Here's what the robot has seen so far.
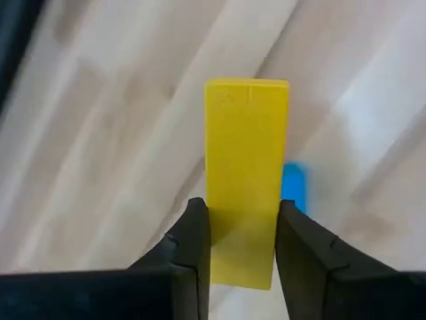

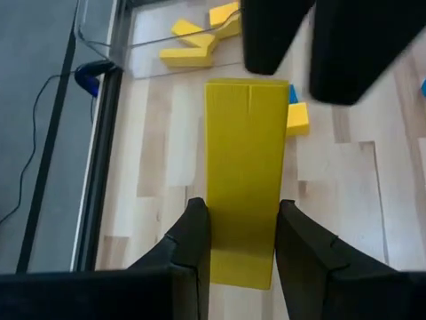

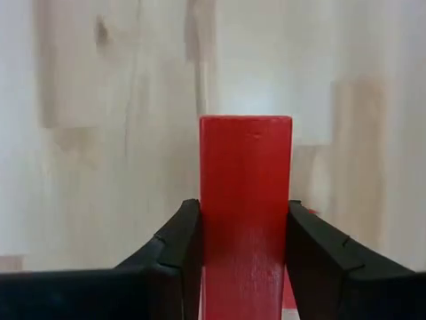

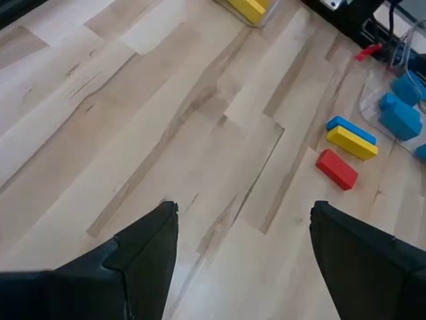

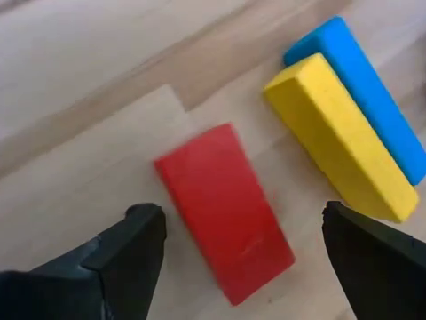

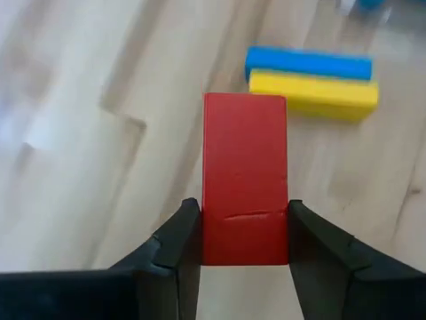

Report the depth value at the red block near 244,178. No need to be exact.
10 cm
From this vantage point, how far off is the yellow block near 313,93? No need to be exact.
17 cm
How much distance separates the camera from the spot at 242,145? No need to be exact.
10 cm
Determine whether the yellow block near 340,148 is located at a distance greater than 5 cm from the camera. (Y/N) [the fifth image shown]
Y
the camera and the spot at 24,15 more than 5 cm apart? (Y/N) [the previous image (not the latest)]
Y
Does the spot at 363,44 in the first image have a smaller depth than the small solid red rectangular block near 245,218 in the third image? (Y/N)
N
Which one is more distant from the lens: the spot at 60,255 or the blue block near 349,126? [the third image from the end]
The blue block near 349,126
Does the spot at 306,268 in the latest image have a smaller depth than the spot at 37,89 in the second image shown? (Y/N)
Y
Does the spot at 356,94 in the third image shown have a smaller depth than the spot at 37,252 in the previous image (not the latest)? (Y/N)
N
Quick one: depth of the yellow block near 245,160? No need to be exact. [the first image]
9 cm
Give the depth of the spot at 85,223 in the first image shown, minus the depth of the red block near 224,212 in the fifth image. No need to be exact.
12 cm
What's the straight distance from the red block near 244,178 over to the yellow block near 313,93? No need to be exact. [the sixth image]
10 cm
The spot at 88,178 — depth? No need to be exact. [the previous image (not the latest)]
10 cm
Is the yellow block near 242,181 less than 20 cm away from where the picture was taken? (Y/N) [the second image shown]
Y
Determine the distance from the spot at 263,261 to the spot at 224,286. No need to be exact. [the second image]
26 cm
